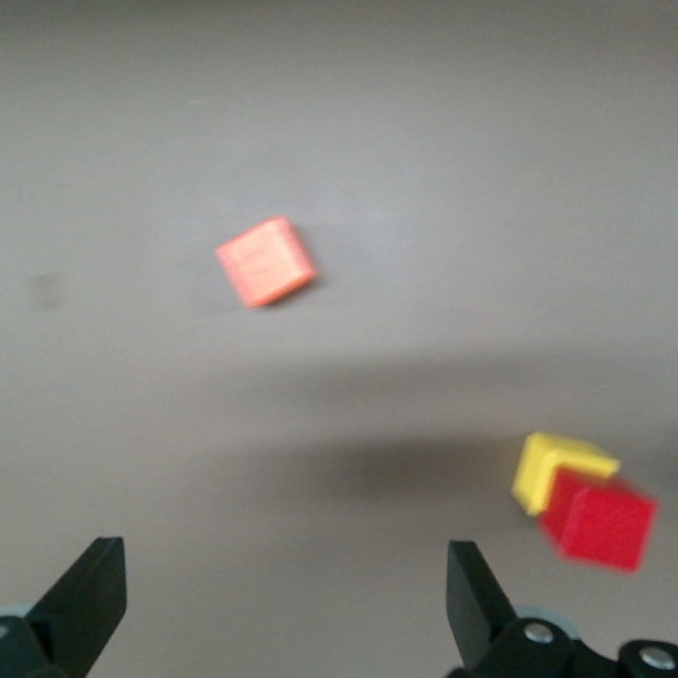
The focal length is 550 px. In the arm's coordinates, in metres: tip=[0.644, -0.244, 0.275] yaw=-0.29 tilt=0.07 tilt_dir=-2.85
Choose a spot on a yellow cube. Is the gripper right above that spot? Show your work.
Yellow cube: at (554, 465)
Going straight down, the gripper lands at: (331, 377)
Error right in the image ≈ 0.163 m
Error up in the image ≈ -0.059 m
Image right, in the arm's axes = (cos(yaw), sin(yaw)) = (cos(-0.29), sin(-0.29)) = (0.958, -0.286)
Image up, in the arm's axes = (-sin(yaw), cos(yaw)) = (0.286, 0.958)
Move = error right × image right + error up × image up = 0.163 × (0.958, -0.286) + (-0.059) × (0.286, 0.958) = (0.139, -0.103) m
Target = tip + move = (0.644, -0.244) + (0.139, -0.103) = (0.783, -0.347) m
Distance to move = √(0.139² + (-0.103)²) = 0.173 m
Lined up (within 0.02 m)? 0.173 ≥ 0.02, so no
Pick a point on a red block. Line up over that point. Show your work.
Red block: at (601, 526)
Going straight down, the gripper lands at: (331, 377)
Error right in the image ≈ 0.173 m
Error up in the image ≈ -0.079 m
Image right, in the arm's axes = (cos(yaw), sin(yaw)) = (cos(-0.29), sin(-0.29)) = (0.958, -0.286)
Image up, in the arm's axes = (-sin(yaw), cos(yaw)) = (0.286, 0.958)
Move = error right × image right + error up × image up = 0.173 × (0.958, -0.286) + (-0.079) × (0.286, 0.958) = (0.143, -0.125) m
Target = tip + move = (0.644, -0.244) + (0.143, -0.125) = (0.787, -0.369) m
Distance to move = √(0.143² + (-0.125)²) = 0.190 m
Lined up before the move (within 0.02 m)? 0.190 ≥ 0.02, so no
